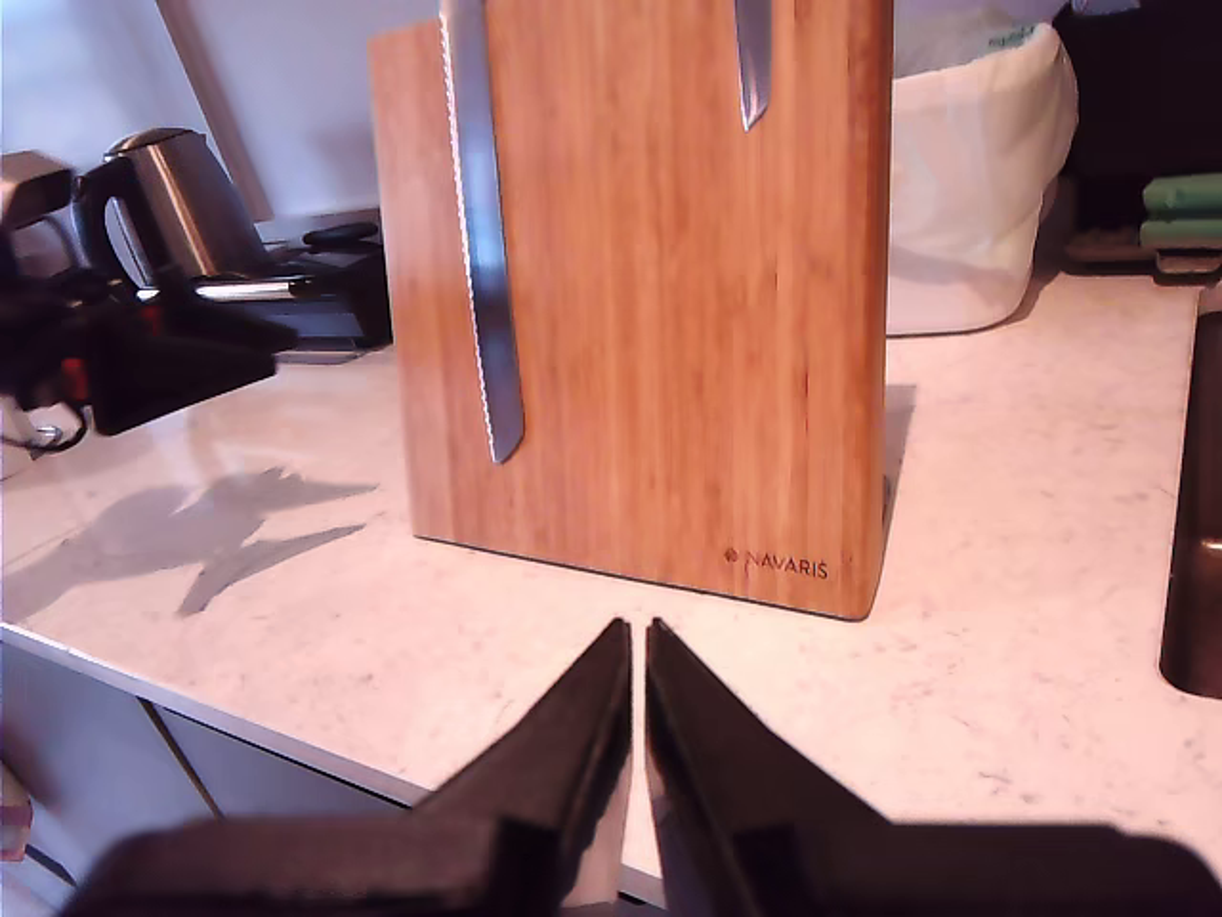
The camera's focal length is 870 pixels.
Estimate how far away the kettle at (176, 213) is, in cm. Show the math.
Real size ≈ 19.0 cm
Opposite edges: (86, 255), (233, 187)
Size in the image = sqrt((233 - 86)^2 + (255 - 187)^2) = 162 px
Depth = focal length * real size / size in the image = 870 * 19.0 / 162 = 102.0 cm
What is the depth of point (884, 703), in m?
0.324
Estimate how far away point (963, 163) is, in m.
0.521
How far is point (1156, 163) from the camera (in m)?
0.589
